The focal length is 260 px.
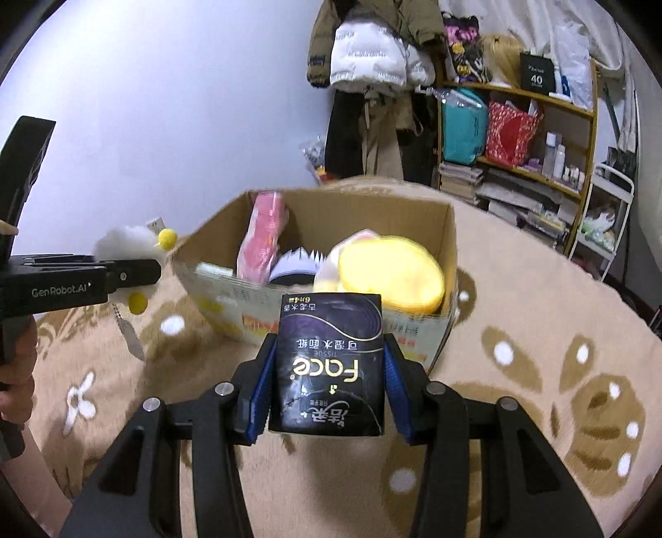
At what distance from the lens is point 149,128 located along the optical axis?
0.79 meters

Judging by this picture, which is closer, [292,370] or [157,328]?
[292,370]

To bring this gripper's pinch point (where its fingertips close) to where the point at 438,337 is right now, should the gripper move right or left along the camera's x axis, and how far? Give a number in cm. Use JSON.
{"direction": "right", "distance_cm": 6.4}

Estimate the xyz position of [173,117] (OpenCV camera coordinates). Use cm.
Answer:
(-70.3, -70.7, 82.9)

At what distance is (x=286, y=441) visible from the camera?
18.0 centimetres

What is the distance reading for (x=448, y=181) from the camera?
995 millimetres

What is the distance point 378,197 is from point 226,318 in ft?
0.64

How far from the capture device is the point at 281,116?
43.00 inches

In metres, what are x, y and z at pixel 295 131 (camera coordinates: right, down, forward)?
(-0.179, -0.742, 1.170)

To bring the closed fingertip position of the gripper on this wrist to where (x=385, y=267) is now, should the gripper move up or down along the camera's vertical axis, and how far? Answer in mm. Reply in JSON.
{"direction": "up", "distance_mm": 41}

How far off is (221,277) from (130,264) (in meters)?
0.07

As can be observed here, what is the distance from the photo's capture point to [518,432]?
0.05 meters

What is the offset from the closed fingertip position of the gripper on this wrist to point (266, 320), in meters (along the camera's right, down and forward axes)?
(-0.052, 0.001, 0.071)

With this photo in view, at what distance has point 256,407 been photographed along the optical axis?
0.07 metres

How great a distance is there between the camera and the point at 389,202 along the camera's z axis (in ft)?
0.80

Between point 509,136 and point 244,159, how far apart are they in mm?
1185

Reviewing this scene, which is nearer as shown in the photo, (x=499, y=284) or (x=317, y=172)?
(x=499, y=284)

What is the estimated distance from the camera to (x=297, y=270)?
266 mm

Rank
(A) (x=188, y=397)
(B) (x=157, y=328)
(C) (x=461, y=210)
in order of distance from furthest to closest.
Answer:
(C) (x=461, y=210) > (B) (x=157, y=328) > (A) (x=188, y=397)

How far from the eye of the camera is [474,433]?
0.06 m

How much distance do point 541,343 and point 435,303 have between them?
174mm

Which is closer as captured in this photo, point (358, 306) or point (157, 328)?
point (358, 306)

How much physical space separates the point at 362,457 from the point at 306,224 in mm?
253

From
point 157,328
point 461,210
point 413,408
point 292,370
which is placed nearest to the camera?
point 413,408

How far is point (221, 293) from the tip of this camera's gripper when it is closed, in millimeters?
116

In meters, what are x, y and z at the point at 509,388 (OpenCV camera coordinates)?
(0.170, 0.108, 0.181)

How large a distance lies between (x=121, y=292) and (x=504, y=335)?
354mm
